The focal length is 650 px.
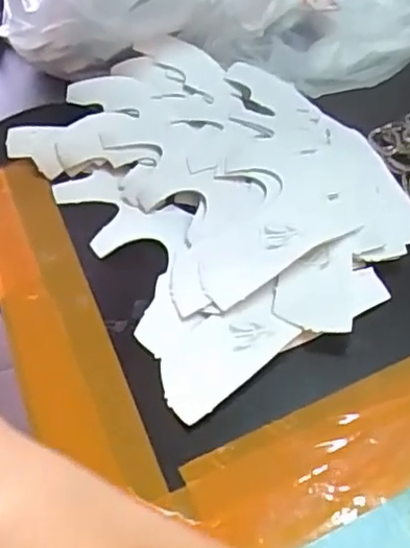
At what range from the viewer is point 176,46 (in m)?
0.469

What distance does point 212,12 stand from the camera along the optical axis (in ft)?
1.527

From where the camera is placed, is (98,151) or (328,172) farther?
(98,151)

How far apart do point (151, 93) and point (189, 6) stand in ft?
0.237

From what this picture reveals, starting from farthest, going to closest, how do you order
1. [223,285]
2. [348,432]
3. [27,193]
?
[27,193]
[223,285]
[348,432]

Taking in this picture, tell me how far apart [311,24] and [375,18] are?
0.164ft

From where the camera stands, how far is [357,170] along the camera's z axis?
381mm

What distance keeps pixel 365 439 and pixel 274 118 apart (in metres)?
0.226

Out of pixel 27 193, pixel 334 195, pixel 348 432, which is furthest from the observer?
pixel 27 193

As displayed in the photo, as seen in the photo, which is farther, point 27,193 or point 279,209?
point 27,193

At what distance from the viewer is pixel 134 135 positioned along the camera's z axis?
1.352ft

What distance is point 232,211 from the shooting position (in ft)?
1.173

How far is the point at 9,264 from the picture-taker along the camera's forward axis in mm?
368

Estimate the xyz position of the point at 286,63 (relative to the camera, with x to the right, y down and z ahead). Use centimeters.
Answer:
(6.1, -15.9, 48.0)

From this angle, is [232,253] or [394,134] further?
[394,134]

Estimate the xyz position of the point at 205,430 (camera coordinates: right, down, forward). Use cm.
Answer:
(0.0, 6.6, 28.5)

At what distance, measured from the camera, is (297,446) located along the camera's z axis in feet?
0.915

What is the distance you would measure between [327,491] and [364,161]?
0.207 metres

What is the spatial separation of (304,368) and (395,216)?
4.42 inches

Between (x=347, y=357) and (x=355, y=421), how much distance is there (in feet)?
0.113

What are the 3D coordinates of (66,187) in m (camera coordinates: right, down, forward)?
(-0.087, -0.054, 0.411)

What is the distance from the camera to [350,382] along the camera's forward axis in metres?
0.298

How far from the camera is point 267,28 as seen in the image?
493 mm
